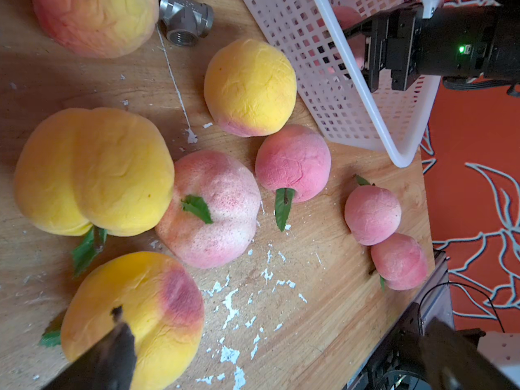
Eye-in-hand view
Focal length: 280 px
What's the horizontal offset of the pink peach seen at column 212, row 175 from the tool tip in this view?
a) 3.9 centimeters to the left
b) 3.9 centimeters to the right
a) 3.9 centimeters to the left
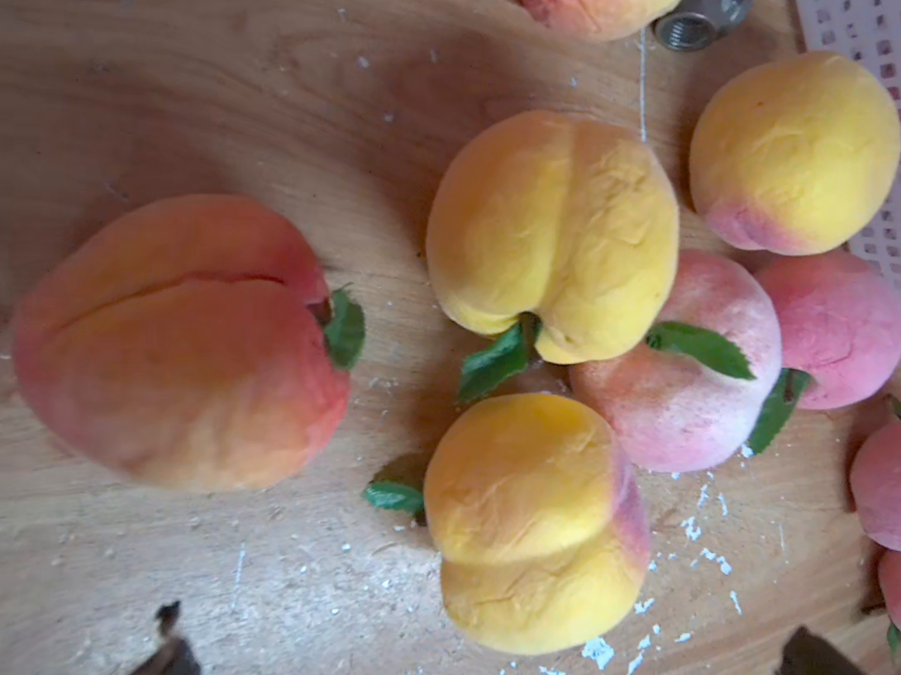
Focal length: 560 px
What's the horizontal offset of the yellow-orange peach seen at column 179, row 374 from the tool tip in this view?
a) 6.0 centimeters to the left
b) 6.0 centimeters to the right
a) 6.0 centimeters to the left
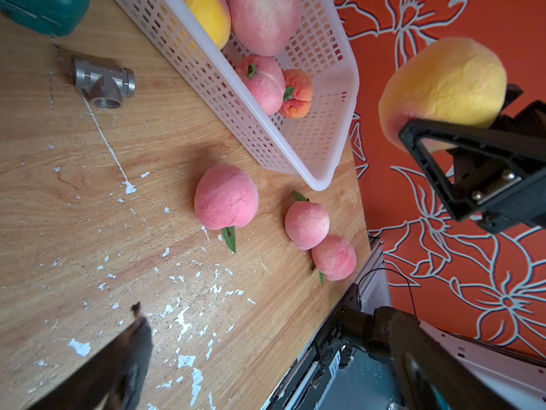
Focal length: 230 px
What's the horizontal offset of the pale perforated basket seen at column 274, row 141 from the tool tip in this view?
1.2 centimeters to the right
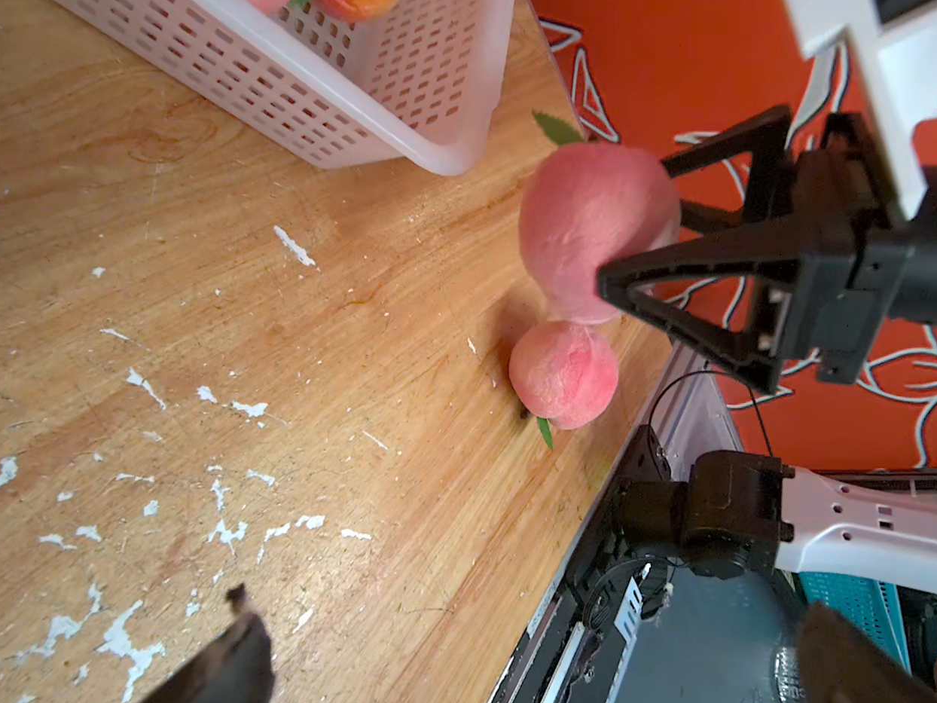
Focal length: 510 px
What's the horizontal offset of the pale perforated basket seen at column 357, row 94 from the tool tip in this view?
a) 6.7 centimeters to the left
b) 6.7 centimeters to the right
a) 6.7 centimeters to the left
